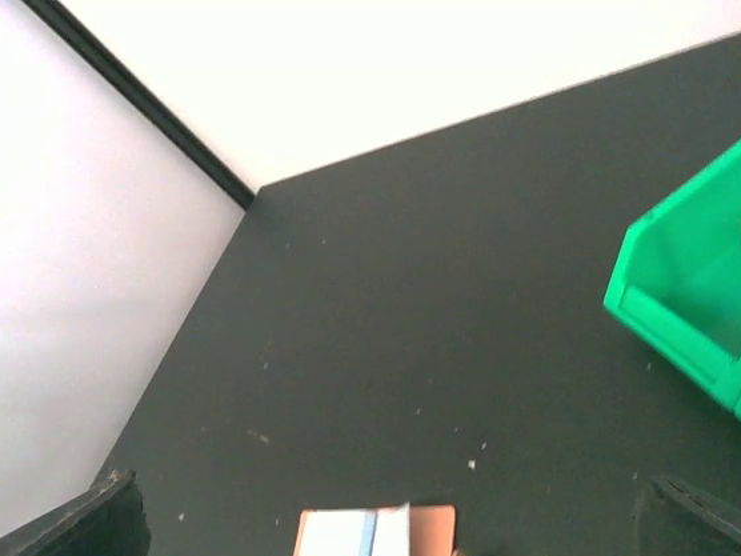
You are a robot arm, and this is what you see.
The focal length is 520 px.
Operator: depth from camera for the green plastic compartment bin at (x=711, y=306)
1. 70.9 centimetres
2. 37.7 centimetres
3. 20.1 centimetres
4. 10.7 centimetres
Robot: 2
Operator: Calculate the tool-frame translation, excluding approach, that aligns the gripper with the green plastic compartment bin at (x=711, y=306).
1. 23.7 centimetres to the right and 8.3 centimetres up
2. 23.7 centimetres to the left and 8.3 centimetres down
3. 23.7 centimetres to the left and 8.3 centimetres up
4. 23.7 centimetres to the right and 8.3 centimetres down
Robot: 4
